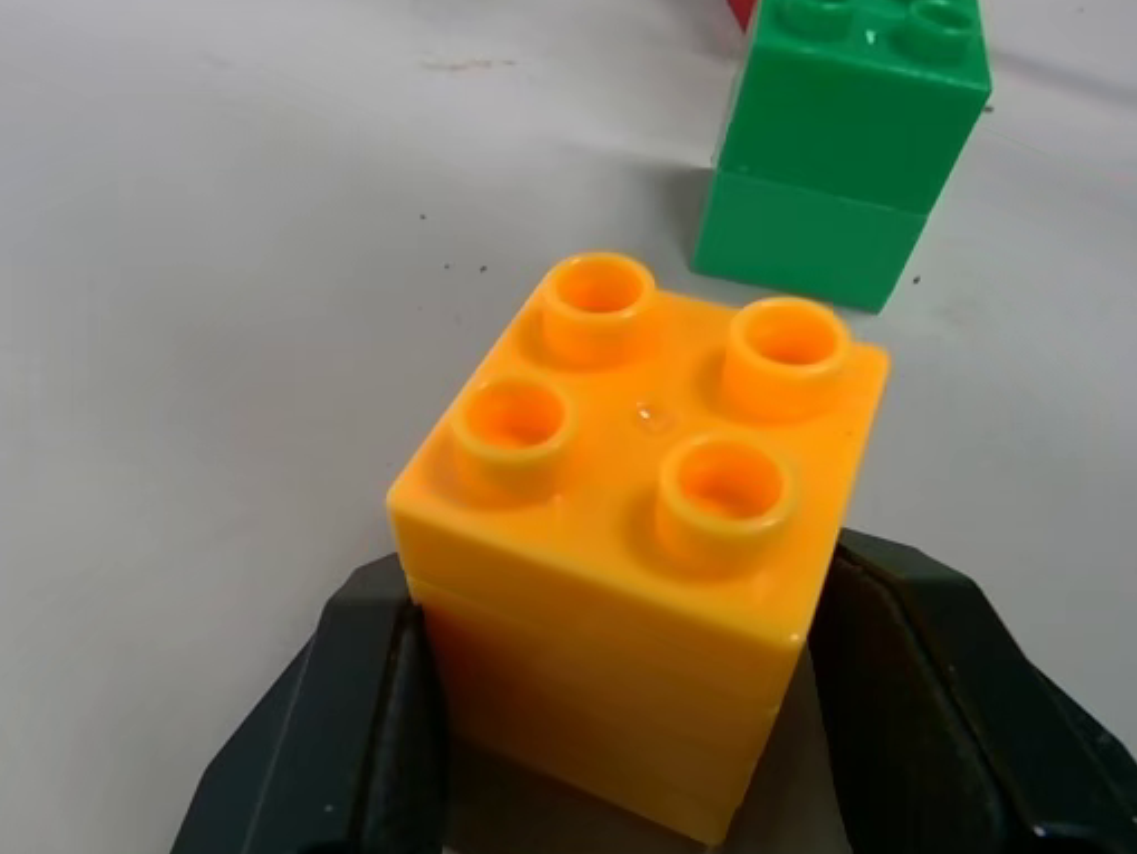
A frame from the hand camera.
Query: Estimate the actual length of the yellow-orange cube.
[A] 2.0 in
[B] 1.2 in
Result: [A] 2.0 in
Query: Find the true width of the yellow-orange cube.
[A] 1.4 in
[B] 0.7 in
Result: [A] 1.4 in
